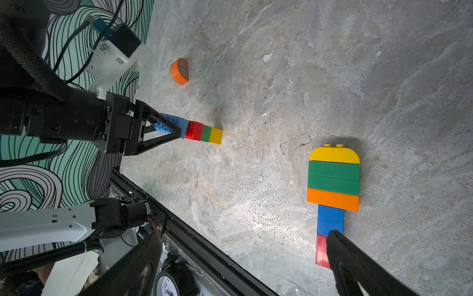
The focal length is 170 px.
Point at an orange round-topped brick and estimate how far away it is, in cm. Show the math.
Location: (179, 67)
Edge pixels: (170, 71), (188, 71)
Apparent size = 188 - 170 = 18 px
True size: about 4.9 cm
Depth = focal length * true size / apparent size = 170 * 4.9 / 18 = 46.3 cm
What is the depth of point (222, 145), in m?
0.386
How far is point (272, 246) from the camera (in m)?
0.300
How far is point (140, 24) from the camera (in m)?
0.657
